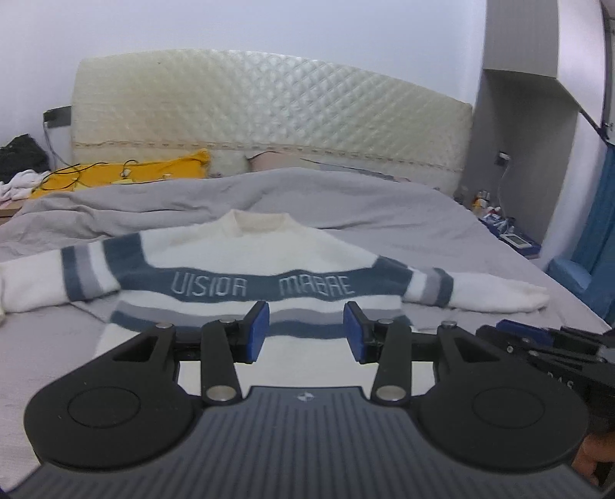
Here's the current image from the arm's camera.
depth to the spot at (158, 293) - 43 centimeters
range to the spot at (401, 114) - 108 centimeters
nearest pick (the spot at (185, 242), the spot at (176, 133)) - The spot at (185, 242)
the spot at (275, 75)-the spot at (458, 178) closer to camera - The spot at (275, 75)
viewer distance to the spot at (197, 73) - 85 centimeters
